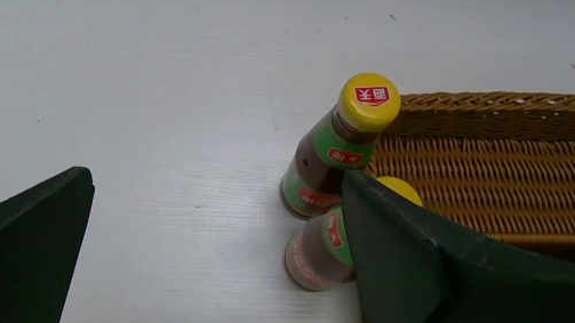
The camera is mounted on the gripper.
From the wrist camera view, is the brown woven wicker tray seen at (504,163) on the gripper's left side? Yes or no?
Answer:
No
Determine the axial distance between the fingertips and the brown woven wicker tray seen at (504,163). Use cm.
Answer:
16.7 cm
